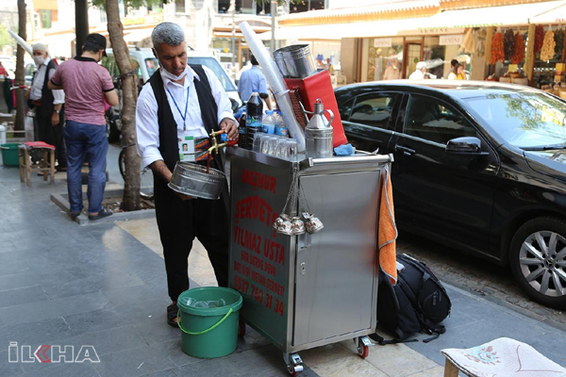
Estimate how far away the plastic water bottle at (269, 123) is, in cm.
341.8
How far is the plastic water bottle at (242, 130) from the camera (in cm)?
357.5
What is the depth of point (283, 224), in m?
2.980
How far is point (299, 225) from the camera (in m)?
2.979
